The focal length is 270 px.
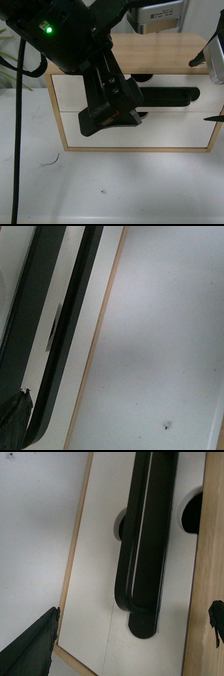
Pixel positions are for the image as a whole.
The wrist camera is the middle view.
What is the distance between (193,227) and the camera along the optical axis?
313mm

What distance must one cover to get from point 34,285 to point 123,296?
0.549ft

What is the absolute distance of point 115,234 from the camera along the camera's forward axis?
307 mm

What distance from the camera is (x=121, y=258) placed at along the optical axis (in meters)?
0.33

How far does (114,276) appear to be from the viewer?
0.33 meters

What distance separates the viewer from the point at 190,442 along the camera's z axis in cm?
28.4

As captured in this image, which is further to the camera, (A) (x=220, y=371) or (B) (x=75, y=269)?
(A) (x=220, y=371)

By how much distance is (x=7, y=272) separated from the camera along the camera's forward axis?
15.0 cm

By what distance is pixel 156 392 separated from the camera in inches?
11.78

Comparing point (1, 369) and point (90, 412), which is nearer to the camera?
point (1, 369)

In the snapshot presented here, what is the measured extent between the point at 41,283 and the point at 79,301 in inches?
1.18

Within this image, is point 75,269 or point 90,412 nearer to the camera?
point 75,269

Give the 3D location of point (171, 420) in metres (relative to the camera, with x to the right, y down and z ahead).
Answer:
(0.065, 0.090, 0.292)

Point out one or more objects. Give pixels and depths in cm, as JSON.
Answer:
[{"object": "handle", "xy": [66, 300], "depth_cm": 16.6}]

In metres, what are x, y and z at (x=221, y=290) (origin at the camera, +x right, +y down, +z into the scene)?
(0.121, -0.053, 0.295)

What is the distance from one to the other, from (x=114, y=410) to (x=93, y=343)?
3.21 inches

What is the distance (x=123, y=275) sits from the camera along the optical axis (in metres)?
0.33

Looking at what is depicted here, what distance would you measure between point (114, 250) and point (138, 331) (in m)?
0.10
